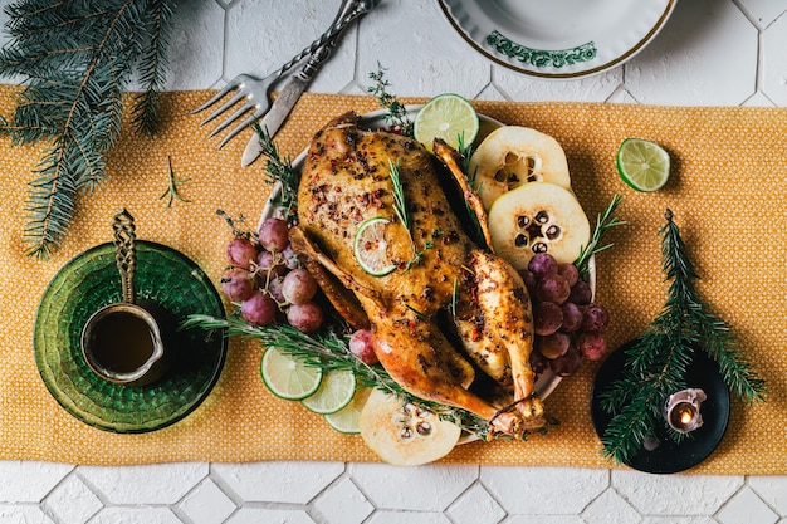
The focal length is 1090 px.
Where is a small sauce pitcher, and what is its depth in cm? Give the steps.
Location: (125, 324)
Edge pixels: (123, 209), (126, 385)
Size in the image = sqrt((126 - 123)^2 + (385 - 209)^2) = 176 px
True size ≈ 14.7 cm
Distance from the camera = focal length * true size / size in the image = 1090 * 14.7 / 176 = 91.0 cm
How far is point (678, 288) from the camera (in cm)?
97.3
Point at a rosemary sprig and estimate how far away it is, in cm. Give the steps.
Location: (333, 360)
Edge pixels: (192, 314), (487, 425)
Size in the image = sqrt((487 - 192)^2 + (425 - 314)^2) = 315 px
True size ≈ 26.5 cm
Distance from the camera = focal length * true size / size in the image = 1090 * 26.5 / 315 = 91.7 cm
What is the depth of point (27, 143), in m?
0.995
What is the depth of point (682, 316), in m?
0.964
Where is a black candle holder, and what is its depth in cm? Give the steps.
Location: (660, 440)
Edge pixels: (591, 392), (726, 430)
Size in the image = sqrt((726 - 591)^2 + (430 - 392)^2) = 140 px
True size ≈ 12.4 cm
Distance from the camera = focal length * true size / size in the image = 1090 * 12.4 / 140 = 96.5 cm
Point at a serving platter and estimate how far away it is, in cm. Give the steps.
Location: (382, 122)
Edge pixels: (304, 150), (561, 378)
Size in the image = sqrt((561 - 304)^2 + (378 - 150)^2) = 344 px
True size ≈ 29.9 cm
Distance from the camera = focal length * true size / size in the image = 1090 * 29.9 / 344 = 94.7 cm
